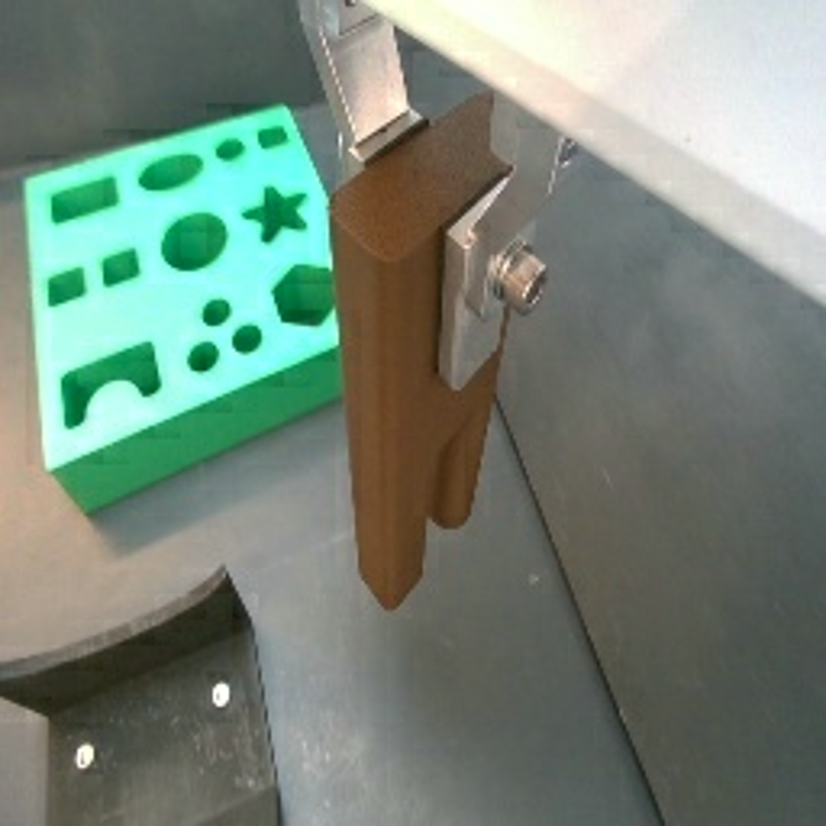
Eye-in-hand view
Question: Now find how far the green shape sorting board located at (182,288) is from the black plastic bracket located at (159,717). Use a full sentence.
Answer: The Euclidean distance from the black plastic bracket located at (159,717) to the green shape sorting board located at (182,288) measures 8.8 inches.

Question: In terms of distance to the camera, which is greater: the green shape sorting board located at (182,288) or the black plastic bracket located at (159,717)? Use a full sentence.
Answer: Between the green shape sorting board located at (182,288) and the black plastic bracket located at (159,717), the one lying at greater depth is the green shape sorting board.

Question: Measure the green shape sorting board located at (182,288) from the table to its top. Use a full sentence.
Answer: As it sits, the green shape sorting board located at (182,288) is 1.9 inches tall.

